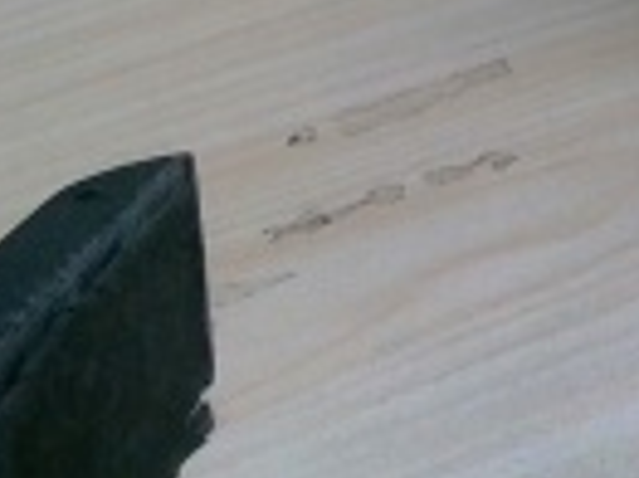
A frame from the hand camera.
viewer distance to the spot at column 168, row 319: 0.096 m.
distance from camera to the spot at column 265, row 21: 0.269 m.
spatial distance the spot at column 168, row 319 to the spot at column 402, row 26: 0.170 m.
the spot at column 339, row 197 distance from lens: 0.225 m.
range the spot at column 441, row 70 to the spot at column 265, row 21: 0.052 m.
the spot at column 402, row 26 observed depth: 0.253 m.
